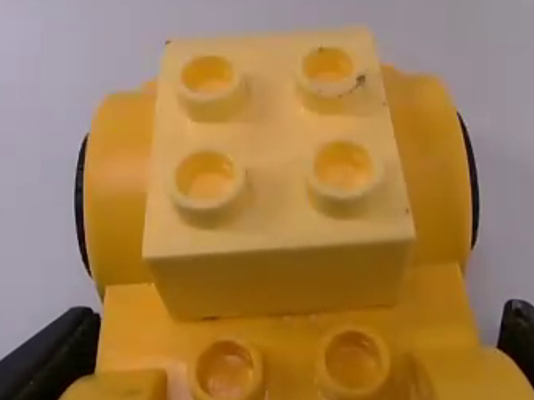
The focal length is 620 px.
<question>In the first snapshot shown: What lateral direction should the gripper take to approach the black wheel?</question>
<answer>left</answer>
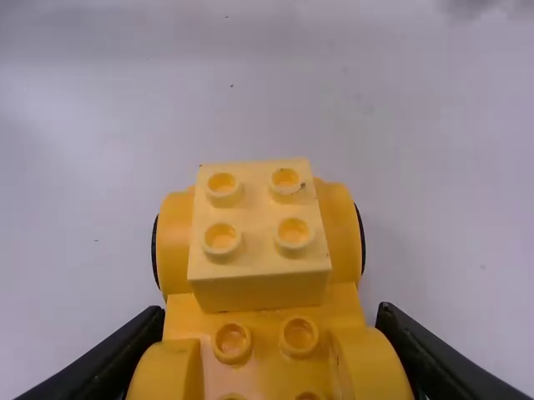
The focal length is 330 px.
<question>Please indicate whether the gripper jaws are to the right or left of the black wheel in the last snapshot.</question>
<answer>right</answer>
